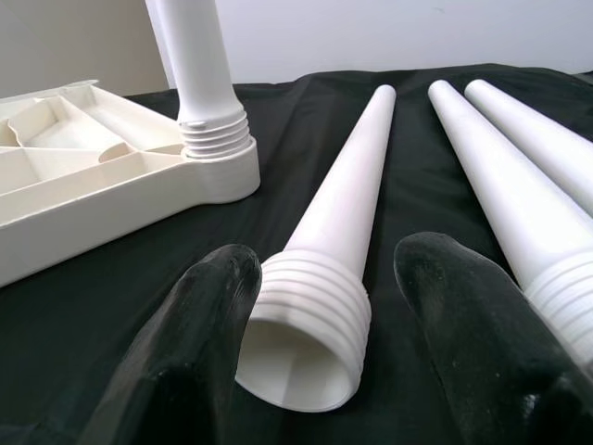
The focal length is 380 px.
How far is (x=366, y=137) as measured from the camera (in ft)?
0.901

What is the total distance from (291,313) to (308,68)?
531 millimetres

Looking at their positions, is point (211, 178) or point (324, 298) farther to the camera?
point (211, 178)

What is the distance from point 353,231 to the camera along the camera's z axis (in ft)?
0.559

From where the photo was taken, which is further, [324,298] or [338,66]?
[338,66]

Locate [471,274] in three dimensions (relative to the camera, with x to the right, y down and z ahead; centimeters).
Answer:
(3.3, 1.1, 7.1)

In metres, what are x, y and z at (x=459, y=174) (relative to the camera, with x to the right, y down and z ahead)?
(0.118, -0.031, 0.270)

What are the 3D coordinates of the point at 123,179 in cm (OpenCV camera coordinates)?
(-12.5, -2.8, 26.8)

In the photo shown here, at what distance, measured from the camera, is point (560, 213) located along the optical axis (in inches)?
6.07

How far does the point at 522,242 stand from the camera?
15.6cm

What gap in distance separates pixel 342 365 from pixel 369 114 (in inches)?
10.56

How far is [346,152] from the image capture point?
0.821 ft

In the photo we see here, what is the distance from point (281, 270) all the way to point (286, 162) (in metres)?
0.191

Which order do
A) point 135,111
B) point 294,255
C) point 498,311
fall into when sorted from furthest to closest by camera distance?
point 135,111 → point 294,255 → point 498,311

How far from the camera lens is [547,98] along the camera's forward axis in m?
0.395

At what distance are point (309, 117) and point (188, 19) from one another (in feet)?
0.624

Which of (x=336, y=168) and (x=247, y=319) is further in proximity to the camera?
(x=336, y=168)

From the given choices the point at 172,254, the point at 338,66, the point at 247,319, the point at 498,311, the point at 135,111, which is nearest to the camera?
the point at 498,311

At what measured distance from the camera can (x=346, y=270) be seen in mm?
133

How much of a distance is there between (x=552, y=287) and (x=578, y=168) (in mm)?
105

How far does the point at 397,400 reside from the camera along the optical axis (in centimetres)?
12.2

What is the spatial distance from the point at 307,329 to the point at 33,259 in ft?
0.591

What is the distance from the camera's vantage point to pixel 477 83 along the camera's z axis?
1.282 ft
